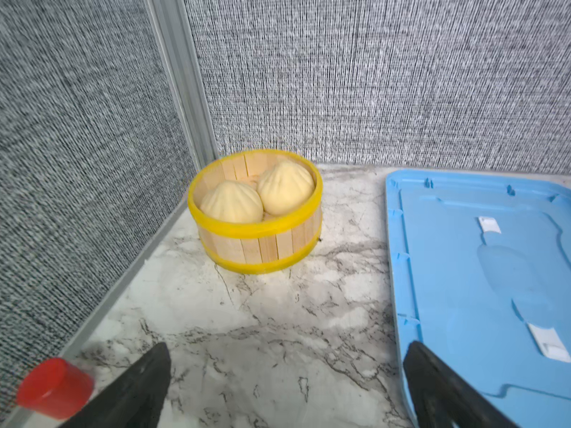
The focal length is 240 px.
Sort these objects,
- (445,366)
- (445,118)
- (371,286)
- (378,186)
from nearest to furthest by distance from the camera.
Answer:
(445,366) → (371,286) → (378,186) → (445,118)

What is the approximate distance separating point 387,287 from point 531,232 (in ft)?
0.66

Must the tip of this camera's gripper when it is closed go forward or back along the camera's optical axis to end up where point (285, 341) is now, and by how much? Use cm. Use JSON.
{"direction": "forward", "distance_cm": 12.2}

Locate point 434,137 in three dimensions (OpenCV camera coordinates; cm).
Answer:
(26.9, -12.8, 43.2)

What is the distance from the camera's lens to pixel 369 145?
18.06 inches

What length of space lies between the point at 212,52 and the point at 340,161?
29.6 cm

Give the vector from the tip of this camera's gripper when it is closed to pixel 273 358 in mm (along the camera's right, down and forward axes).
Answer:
(-10, 64, 111)

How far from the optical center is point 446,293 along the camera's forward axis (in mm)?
234

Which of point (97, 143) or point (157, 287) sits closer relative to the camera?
point (157, 287)

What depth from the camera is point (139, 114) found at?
36.4 centimetres

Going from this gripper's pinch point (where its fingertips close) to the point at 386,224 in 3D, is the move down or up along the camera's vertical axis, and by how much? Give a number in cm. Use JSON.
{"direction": "up", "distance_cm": 4.0}

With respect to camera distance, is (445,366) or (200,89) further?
(200,89)

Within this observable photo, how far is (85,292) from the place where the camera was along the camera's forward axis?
0.30 metres

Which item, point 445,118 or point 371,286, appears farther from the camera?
point 445,118

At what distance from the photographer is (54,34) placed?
253 millimetres

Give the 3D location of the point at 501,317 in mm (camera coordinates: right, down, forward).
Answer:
(195, 87, 213)

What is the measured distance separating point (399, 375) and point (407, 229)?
0.537 ft

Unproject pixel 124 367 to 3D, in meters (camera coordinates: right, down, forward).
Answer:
(-0.140, 0.125, 0.205)

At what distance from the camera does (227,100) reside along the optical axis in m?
0.47

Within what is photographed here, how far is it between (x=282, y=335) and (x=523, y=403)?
7.13 inches

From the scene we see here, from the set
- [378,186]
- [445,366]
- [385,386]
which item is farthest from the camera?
[378,186]

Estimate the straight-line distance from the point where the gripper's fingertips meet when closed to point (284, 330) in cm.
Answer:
13.8

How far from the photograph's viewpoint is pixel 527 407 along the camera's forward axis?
16.5 centimetres

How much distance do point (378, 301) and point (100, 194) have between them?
1.168 feet

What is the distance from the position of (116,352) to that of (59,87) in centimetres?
26.3

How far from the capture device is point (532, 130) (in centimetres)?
39.7

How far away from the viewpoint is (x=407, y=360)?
0.09 meters
